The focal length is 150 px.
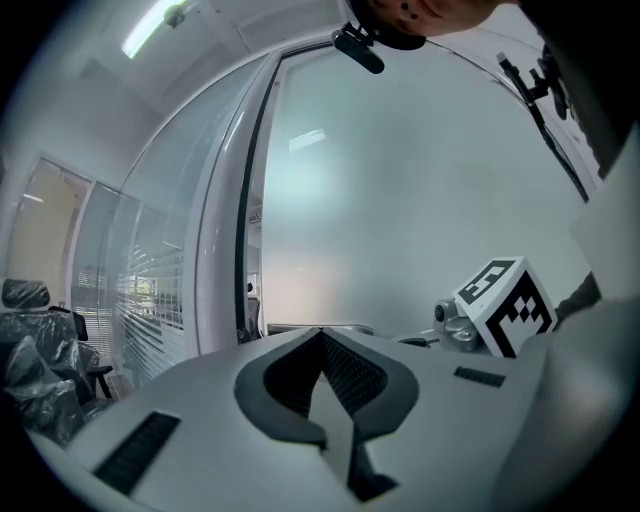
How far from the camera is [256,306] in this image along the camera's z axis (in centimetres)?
177.1

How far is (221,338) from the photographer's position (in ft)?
0.531
